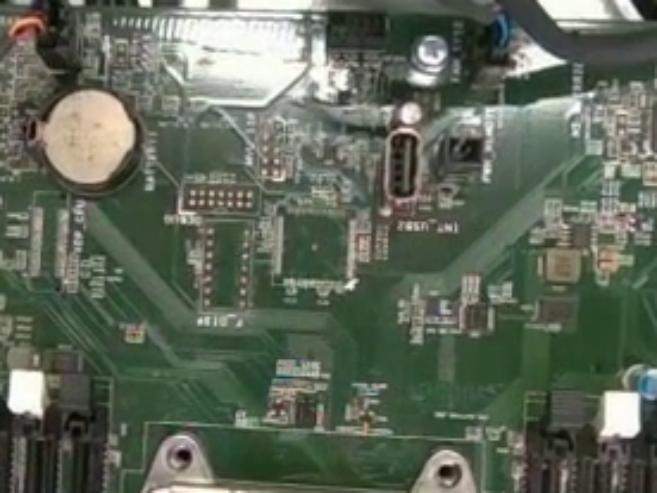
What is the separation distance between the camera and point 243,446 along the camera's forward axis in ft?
0.642

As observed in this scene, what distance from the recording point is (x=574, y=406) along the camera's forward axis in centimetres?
18.1

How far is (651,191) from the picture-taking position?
20.6 centimetres

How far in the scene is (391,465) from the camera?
0.196 meters

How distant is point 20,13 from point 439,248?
10.4 cm

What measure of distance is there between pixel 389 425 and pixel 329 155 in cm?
5.8

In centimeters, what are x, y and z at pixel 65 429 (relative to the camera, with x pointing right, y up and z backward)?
(-5.3, -3.7, -18.6)

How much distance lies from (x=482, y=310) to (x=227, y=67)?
75mm

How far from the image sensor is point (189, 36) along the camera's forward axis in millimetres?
208

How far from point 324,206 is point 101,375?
0.060 m

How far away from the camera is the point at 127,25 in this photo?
208 millimetres

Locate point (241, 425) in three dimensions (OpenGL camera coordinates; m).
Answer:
(-0.018, -0.038, -0.196)

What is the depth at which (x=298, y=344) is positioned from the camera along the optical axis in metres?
0.199

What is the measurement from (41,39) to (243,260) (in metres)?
0.061

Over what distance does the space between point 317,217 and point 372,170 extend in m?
0.015

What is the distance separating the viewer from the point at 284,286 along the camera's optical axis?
20.1 centimetres

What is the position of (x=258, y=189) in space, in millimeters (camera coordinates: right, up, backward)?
(-15, 12, -203)

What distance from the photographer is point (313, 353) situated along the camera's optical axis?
199 millimetres
